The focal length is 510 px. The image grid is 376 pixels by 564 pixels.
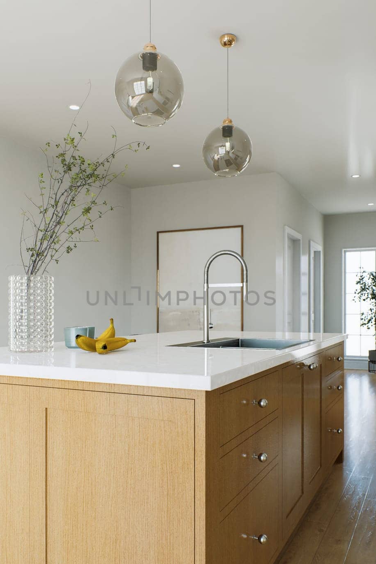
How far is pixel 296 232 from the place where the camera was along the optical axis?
6.67 m

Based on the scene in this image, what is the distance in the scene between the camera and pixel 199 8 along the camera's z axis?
2.58 meters

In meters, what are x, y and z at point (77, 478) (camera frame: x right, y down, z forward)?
(-0.32, 0.56, 1.43)

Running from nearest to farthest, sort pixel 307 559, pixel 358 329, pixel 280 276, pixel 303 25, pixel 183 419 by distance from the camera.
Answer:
pixel 183 419
pixel 307 559
pixel 303 25
pixel 280 276
pixel 358 329

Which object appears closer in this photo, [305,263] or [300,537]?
[300,537]

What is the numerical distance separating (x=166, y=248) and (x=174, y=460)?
16.9 feet

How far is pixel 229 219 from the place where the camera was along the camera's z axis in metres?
6.02

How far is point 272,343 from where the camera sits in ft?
9.16

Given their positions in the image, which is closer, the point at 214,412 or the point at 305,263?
the point at 214,412

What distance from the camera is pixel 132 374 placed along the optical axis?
1345 mm

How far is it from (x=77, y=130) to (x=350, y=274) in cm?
617

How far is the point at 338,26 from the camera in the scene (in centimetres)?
277

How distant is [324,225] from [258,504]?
7.94 m

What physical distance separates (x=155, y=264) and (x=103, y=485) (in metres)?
5.11

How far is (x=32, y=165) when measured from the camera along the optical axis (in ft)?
15.6

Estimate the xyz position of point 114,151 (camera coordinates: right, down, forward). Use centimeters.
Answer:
(-70, -125, 490)

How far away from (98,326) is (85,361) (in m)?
4.27

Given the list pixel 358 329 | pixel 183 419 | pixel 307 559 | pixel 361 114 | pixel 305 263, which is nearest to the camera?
pixel 183 419

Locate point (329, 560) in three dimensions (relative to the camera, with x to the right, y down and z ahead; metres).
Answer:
(0.58, 1.14, 2.06)

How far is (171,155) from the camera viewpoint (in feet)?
16.8

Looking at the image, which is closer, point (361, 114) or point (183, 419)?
point (183, 419)

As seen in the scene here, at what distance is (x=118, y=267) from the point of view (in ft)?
20.6

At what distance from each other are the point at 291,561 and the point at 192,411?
1183 millimetres
